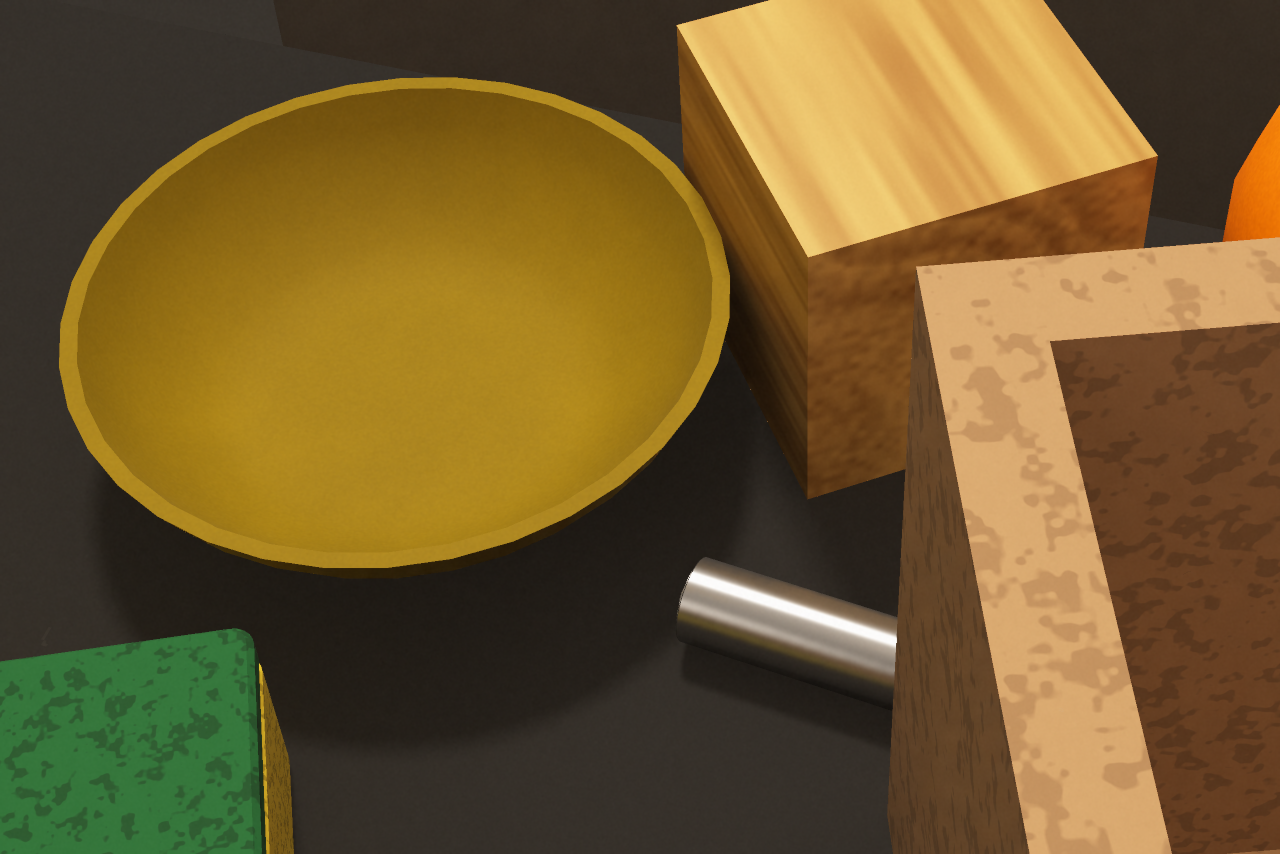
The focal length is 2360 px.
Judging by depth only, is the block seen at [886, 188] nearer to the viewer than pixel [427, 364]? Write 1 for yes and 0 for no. 1
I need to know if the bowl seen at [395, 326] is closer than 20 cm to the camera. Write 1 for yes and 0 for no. 0
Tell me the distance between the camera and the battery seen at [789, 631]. 36.9 cm
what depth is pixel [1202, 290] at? 26.5 cm
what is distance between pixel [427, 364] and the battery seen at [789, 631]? 9.2 cm
